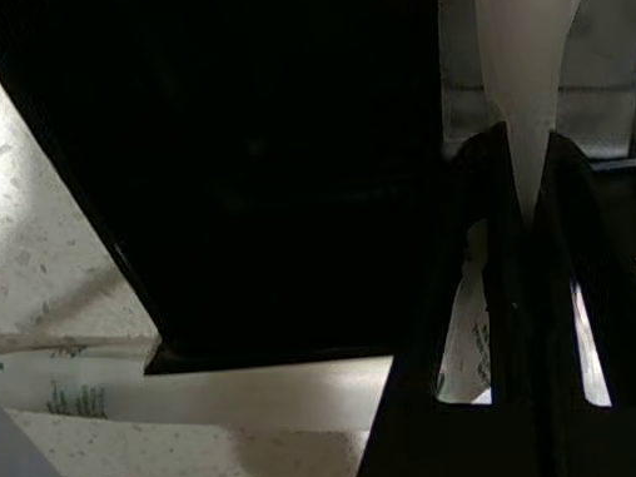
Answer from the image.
Taking 40 centimeters as the threshold, is the surface at 1,241 beyond it from the camera?
[a] Yes
[b] No
Answer: b
Of the surface at 450,125 and the surface at 213,460, which lies nearer to the camera?
[a] the surface at 213,460
[b] the surface at 450,125
Answer: b
What is the distance between the surface at 3,55 and the surface at 1,241, measured point to point?
[a] 2.7 centimeters
[b] 5.5 centimeters
[c] 11.6 centimeters
Answer: c
Which one's further back, the surface at 51,239 or the surface at 453,48?
[a] the surface at 51,239
[b] the surface at 453,48
Answer: a
Of the surface at 3,55 and the surface at 115,354, which has the smaller depth?
[a] the surface at 3,55
[b] the surface at 115,354
Answer: a
